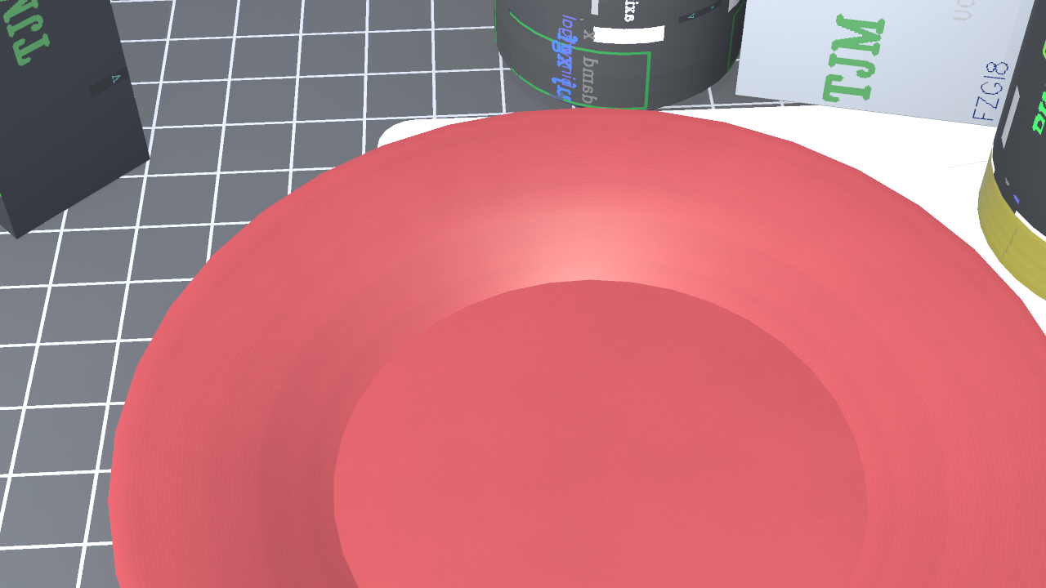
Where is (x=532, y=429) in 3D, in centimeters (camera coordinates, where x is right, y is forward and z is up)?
(0.2, 30.6, -2.7)

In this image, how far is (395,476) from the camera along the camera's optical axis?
0.299 meters

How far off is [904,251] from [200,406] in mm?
147

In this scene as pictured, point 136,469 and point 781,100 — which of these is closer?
point 136,469

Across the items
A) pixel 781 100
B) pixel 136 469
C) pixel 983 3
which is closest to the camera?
pixel 136 469

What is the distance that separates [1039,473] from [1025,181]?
0.230ft

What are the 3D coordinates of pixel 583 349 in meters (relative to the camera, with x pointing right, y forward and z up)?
(0.013, 0.320, -0.011)

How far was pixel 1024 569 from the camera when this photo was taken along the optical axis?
10.65 inches

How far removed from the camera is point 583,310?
0.328 m

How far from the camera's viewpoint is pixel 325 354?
0.314 m

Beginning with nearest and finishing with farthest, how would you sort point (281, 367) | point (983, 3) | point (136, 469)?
point (136, 469) → point (281, 367) → point (983, 3)

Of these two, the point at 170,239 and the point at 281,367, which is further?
the point at 170,239

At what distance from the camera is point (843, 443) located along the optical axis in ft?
0.995

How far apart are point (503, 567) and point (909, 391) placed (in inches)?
3.48

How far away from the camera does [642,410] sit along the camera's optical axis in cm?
30.9

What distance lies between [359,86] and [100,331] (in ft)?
0.311

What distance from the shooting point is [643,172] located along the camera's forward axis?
34.2 centimetres

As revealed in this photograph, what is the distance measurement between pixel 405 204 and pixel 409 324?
28mm

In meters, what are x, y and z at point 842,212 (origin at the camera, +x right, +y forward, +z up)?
(0.069, 0.330, 0.017)

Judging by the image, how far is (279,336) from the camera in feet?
1.026

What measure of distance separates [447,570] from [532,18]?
0.453ft

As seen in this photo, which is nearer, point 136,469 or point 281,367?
point 136,469

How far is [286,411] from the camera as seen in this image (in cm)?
30.4
